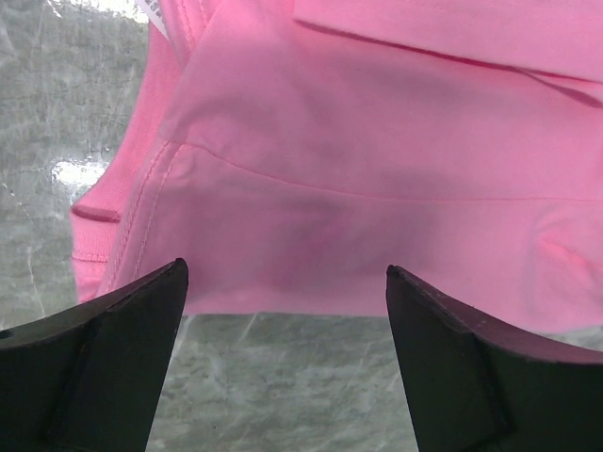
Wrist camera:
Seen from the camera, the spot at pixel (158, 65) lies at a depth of 14 cm.
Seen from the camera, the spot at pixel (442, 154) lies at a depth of 17 cm.
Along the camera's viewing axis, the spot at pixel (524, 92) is 16 cm out.
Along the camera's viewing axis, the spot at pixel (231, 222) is 16 cm out.
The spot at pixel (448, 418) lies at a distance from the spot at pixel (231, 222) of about 11 cm.
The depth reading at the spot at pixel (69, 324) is 8 cm.
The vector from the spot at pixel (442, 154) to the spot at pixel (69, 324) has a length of 16 cm.
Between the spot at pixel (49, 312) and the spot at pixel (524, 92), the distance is 25 cm.
